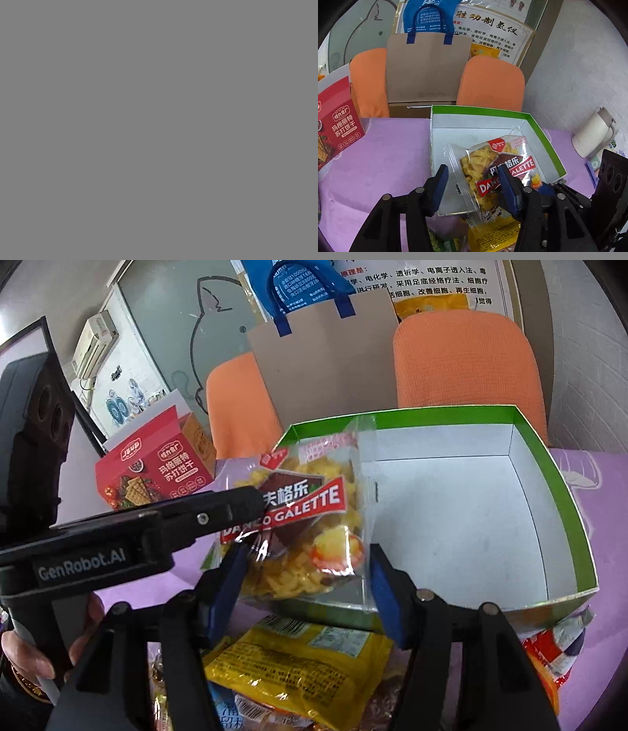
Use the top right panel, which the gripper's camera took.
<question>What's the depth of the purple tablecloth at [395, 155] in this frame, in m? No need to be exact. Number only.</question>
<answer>0.21</answer>
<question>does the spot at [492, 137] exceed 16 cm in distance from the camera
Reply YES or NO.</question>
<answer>YES</answer>
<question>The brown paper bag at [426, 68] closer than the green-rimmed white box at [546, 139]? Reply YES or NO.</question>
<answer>NO</answer>
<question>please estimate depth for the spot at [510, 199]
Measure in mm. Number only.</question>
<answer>74</answer>
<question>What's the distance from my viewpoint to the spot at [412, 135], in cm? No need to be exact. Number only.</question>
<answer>25</answer>
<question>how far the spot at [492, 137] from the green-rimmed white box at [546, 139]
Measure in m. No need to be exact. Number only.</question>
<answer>0.15</answer>
